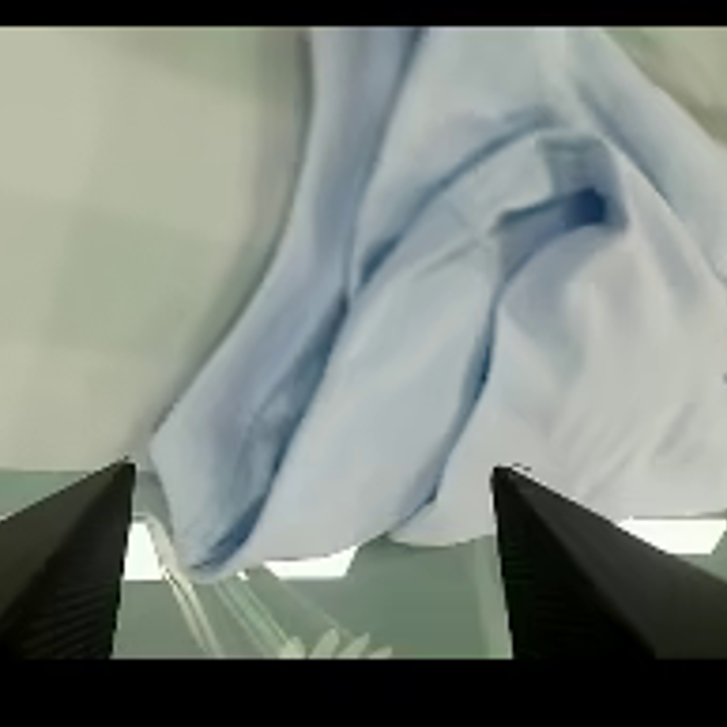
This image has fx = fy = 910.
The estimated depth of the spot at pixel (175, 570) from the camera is 12.4 in.
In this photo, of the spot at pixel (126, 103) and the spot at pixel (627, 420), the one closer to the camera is the spot at pixel (126, 103).
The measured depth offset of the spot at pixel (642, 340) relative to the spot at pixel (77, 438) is 5.9 in.
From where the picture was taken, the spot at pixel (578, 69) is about 12.4 in away.
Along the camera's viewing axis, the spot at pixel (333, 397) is 12.3 in out.
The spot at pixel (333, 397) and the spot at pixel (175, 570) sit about 3.3 in from each other.
